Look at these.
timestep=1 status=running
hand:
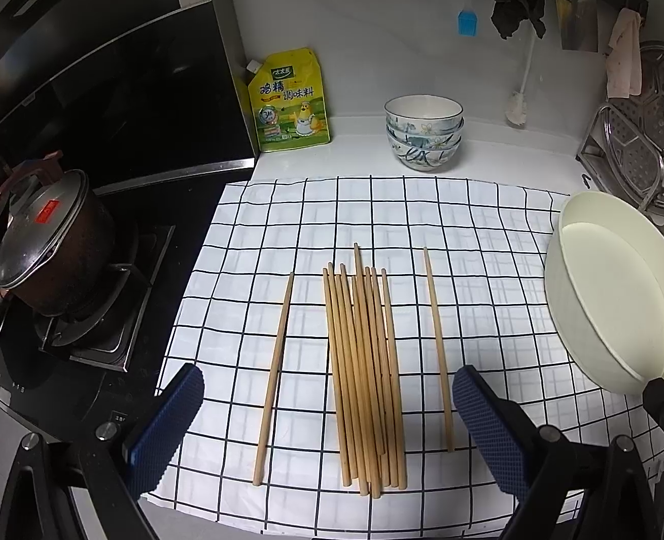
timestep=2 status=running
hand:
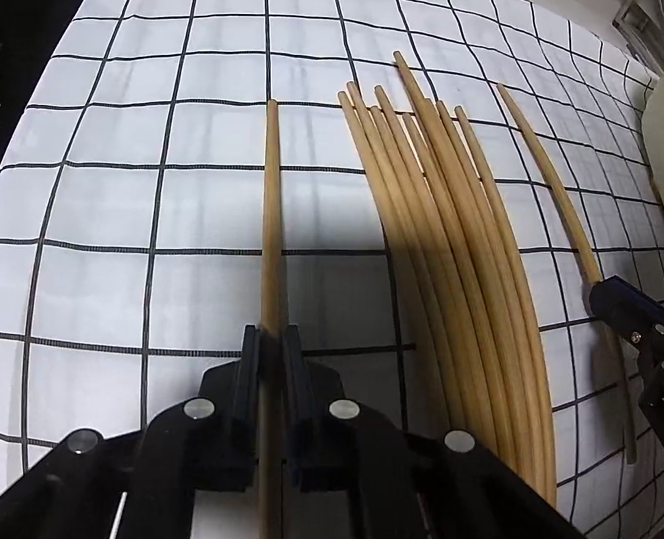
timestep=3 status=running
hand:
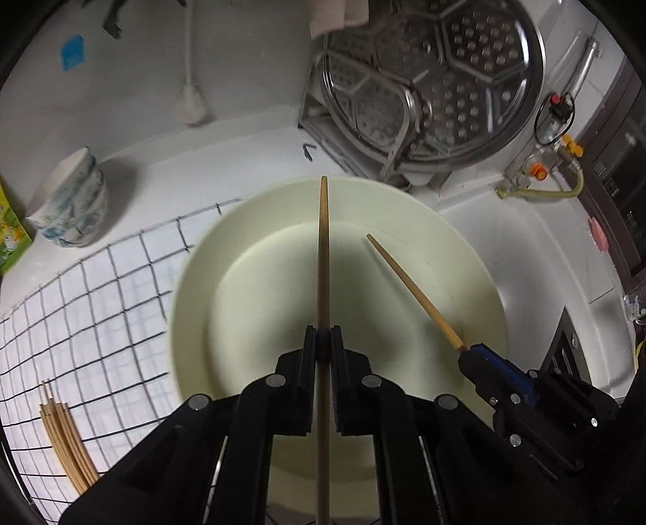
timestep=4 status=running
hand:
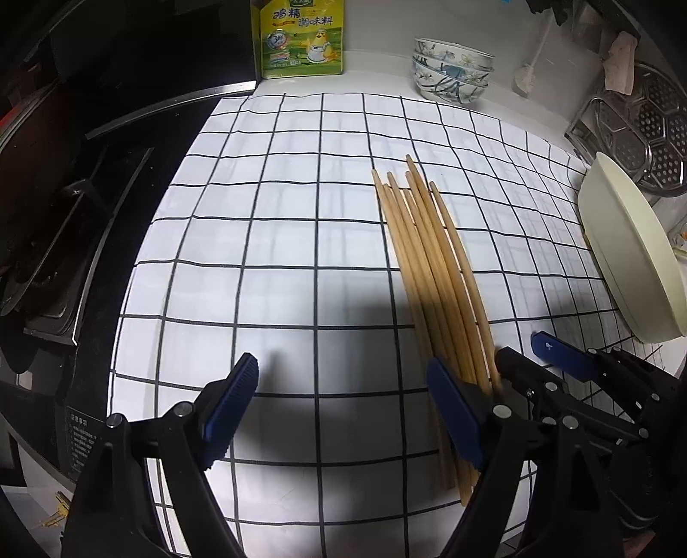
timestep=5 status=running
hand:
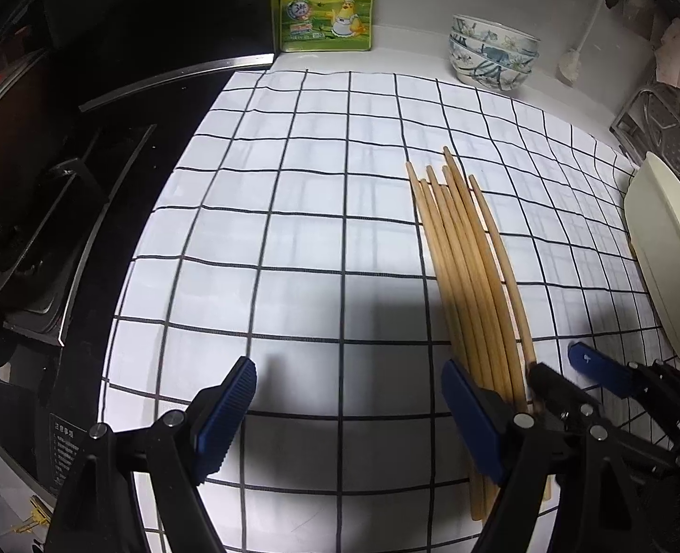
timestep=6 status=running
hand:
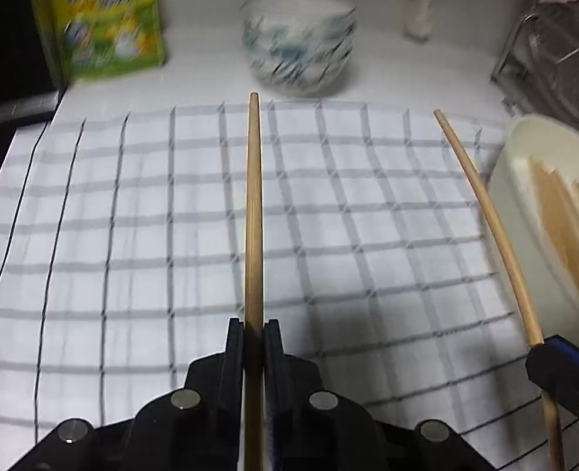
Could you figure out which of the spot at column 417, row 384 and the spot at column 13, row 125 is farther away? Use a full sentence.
Of the spot at column 417, row 384 and the spot at column 13, row 125, the one sitting further away is the spot at column 13, row 125.
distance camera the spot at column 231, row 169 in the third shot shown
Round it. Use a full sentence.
From the lens, the spot at column 231, row 169 in the third shot shown is about 13in away.
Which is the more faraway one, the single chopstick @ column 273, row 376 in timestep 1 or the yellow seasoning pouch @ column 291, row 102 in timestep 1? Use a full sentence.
Comparing the single chopstick @ column 273, row 376 in timestep 1 with the yellow seasoning pouch @ column 291, row 102 in timestep 1, the object at greater depth is the yellow seasoning pouch.
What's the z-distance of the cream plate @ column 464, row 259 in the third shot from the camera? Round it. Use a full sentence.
From the lens, the cream plate @ column 464, row 259 in the third shot is about 9in away.
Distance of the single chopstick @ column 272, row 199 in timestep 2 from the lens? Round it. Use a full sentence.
The camera sees the single chopstick @ column 272, row 199 in timestep 2 at a depth of 6in.
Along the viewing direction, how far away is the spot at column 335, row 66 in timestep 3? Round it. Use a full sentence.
The z-distance from the camera to the spot at column 335, row 66 in timestep 3 is 11in.
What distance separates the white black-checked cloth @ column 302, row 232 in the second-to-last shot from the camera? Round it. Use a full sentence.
The camera sees the white black-checked cloth @ column 302, row 232 in the second-to-last shot at a depth of 7in.
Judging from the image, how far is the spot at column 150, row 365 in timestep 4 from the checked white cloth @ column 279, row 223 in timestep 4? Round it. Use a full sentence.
From the spot at column 150, row 365 in timestep 4 to the checked white cloth @ column 279, row 223 in timestep 4 it is 5in.
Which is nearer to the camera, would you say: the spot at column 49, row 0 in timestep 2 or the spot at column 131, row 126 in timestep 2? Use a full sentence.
Of the two, the spot at column 49, row 0 in timestep 2 and the spot at column 131, row 126 in timestep 2, the one nearest the camera is the spot at column 131, row 126 in timestep 2.
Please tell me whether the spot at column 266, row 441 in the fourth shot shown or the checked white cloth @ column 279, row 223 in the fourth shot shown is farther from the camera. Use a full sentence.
Given the spot at column 266, row 441 in the fourth shot shown and the checked white cloth @ column 279, row 223 in the fourth shot shown, the farther one from the lens is the checked white cloth @ column 279, row 223 in the fourth shot shown.
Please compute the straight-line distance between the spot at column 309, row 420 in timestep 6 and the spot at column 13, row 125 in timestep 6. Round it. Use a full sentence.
As the crow flies, the spot at column 309, row 420 in timestep 6 to the spot at column 13, row 125 in timestep 6 is 17in.
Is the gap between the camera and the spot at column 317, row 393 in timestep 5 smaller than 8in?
Yes.
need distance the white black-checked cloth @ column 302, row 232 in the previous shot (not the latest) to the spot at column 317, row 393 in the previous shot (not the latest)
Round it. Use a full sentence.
The straight-line distance between the white black-checked cloth @ column 302, row 232 in the previous shot (not the latest) and the spot at column 317, row 393 in the previous shot (not the latest) is 4in.
